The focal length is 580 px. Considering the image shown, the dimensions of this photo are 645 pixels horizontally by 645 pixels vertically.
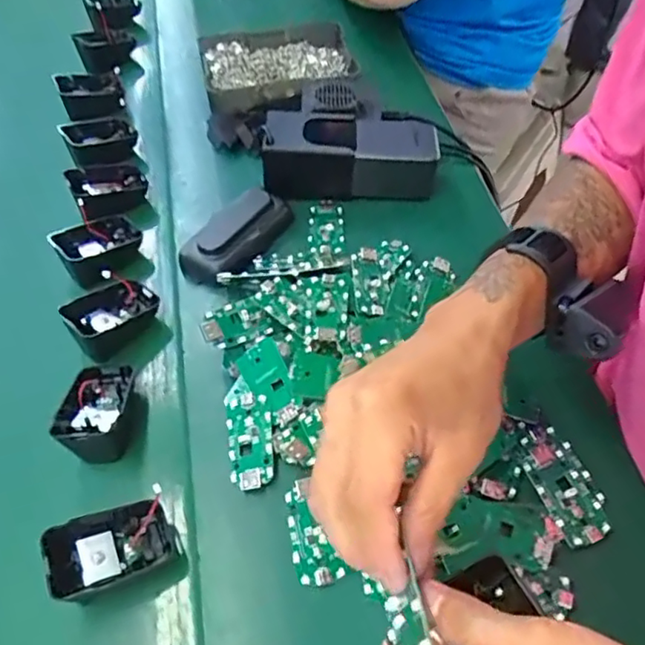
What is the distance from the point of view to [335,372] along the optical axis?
0.404m

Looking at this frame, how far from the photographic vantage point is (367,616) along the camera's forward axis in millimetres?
331

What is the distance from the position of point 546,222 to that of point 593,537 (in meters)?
0.197

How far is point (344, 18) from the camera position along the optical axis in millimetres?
683

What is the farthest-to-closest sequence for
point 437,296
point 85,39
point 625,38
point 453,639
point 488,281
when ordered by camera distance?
point 85,39 → point 437,296 → point 625,38 → point 488,281 → point 453,639

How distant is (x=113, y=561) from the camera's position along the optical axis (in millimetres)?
350

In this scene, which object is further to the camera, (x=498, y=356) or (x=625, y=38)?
(x=625, y=38)

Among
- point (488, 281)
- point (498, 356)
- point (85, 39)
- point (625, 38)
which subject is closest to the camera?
point (498, 356)

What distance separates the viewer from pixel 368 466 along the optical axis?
24.0cm

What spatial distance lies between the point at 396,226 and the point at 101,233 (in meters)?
0.264

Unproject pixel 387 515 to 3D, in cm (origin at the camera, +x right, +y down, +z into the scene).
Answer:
(2.7, 8.0, 24.1)

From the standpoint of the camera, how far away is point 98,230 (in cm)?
50.5

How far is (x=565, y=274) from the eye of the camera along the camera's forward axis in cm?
35.0

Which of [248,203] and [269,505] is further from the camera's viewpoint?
[248,203]

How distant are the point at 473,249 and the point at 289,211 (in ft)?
0.643

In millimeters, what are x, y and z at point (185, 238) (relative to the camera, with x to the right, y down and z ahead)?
(-120, -73, 511)

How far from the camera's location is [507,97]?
2.798 ft

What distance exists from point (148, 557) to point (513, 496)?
0.233 m

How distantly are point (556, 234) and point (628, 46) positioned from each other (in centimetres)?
12.5

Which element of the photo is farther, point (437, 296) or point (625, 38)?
point (437, 296)

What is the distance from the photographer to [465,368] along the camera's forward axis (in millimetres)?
270

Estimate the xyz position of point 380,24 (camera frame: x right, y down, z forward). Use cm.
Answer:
(7.0, -35.9, 70.6)

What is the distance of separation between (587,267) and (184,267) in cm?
30.4
